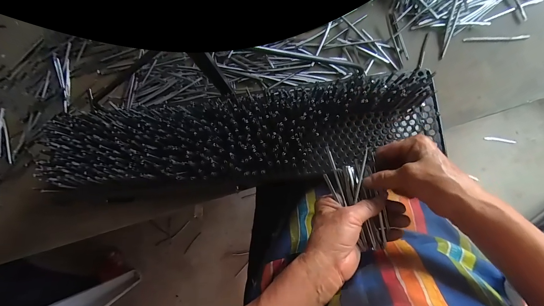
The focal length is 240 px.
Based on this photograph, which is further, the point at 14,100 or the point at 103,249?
the point at 103,249

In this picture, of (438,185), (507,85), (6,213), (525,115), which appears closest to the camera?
(438,185)

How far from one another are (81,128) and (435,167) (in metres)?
0.487

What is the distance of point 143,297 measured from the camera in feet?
3.257

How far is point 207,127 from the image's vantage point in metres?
0.348

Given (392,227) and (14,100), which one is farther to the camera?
(14,100)

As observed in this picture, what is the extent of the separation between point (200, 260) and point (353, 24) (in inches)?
37.15

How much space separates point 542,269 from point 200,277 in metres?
0.974

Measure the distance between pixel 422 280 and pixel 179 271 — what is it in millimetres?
936

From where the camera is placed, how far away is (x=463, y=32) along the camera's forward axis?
1.474ft

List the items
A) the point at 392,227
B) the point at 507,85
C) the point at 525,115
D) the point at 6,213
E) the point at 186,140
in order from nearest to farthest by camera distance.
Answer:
the point at 392,227 → the point at 186,140 → the point at 507,85 → the point at 6,213 → the point at 525,115

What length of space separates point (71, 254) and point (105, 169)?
2.121ft

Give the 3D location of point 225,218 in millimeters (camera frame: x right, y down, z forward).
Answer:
(-186, 263, 971)

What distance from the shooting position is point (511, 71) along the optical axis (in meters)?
0.432

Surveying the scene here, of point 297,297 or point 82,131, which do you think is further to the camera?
point 82,131

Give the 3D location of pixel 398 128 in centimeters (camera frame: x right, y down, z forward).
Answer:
(18.2, -3.6, 34.9)

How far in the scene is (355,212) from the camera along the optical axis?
279mm

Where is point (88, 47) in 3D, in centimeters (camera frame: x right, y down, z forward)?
(-40.2, -23.2, 53.1)

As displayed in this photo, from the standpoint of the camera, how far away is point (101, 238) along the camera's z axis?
0.877 m

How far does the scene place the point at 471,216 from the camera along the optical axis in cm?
24.1

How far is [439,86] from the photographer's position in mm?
447

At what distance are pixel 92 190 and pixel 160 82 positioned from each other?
9.29 inches

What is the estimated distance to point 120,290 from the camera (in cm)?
83.0
